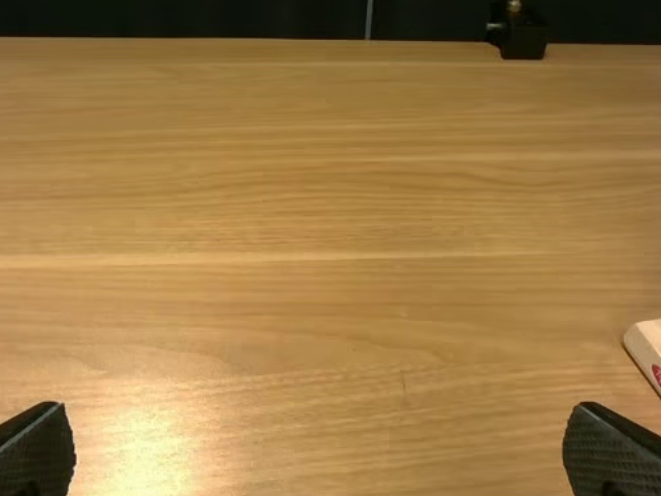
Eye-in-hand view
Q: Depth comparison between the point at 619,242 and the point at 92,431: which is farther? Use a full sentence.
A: In terms of distance to the camera, between the point at 619,242 and the point at 92,431 the larger belongs to the point at 619,242.
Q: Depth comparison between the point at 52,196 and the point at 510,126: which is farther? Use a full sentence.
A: In terms of distance to the camera, between the point at 52,196 and the point at 510,126 the larger belongs to the point at 510,126.
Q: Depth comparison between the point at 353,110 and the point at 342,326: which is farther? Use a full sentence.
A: In terms of distance to the camera, between the point at 353,110 and the point at 342,326 the larger belongs to the point at 353,110.
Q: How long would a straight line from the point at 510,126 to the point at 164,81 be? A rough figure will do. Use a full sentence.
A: Measured point to point, the point at 510,126 and the point at 164,81 are 12 inches apart.
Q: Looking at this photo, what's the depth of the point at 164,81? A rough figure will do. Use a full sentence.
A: The camera is separated from the point at 164,81 by 19 inches.
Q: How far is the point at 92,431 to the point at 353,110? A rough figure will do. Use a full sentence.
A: A string stretched from the point at 92,431 to the point at 353,110 would measure 13 inches.
